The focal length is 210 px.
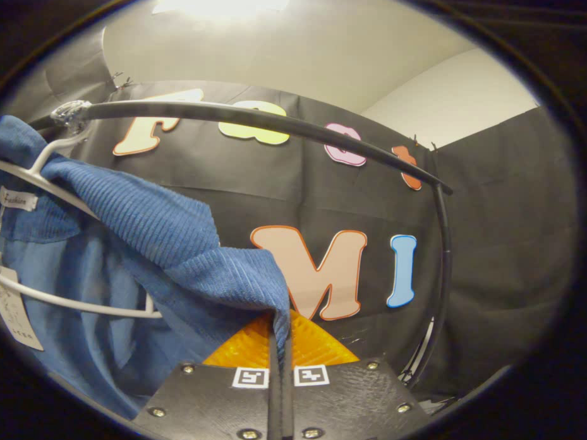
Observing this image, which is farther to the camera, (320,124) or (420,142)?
(420,142)

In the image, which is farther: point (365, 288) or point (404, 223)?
point (404, 223)

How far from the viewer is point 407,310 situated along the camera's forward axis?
0.61 meters

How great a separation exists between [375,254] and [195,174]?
1.970 feet

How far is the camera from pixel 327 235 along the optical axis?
1.811 ft

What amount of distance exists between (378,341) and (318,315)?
29.9 centimetres

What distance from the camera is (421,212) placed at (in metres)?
0.79

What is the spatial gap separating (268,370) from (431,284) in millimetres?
938

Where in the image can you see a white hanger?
(40,179)

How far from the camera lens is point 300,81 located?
5.040 ft

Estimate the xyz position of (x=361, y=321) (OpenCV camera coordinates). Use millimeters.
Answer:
(218, 351, 526)

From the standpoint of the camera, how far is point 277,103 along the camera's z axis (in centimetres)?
68.0

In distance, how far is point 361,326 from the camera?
1.713 ft

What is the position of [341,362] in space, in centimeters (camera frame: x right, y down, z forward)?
(2.4, 7.3, 6.8)

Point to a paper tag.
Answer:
[14, 307]

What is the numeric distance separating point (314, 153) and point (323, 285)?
474 mm

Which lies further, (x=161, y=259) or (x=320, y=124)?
(x=320, y=124)

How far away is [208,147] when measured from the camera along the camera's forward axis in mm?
515

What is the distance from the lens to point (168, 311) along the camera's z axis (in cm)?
12.5

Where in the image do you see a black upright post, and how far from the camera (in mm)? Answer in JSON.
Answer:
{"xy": [447, 262], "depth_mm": 235}
